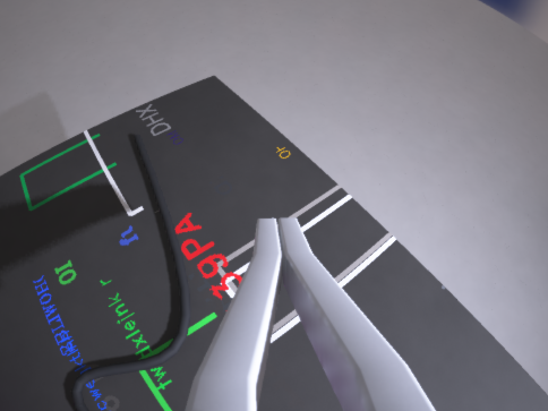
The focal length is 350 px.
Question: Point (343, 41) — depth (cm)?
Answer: Looks like 199.4 cm.

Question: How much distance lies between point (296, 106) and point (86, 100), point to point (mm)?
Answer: ~1025 mm

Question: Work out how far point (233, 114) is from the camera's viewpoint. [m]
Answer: It's about 0.294 m away.

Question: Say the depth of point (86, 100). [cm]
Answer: 149.7 cm, roughly.

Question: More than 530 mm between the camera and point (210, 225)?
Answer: no

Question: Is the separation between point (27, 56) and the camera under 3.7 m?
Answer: yes

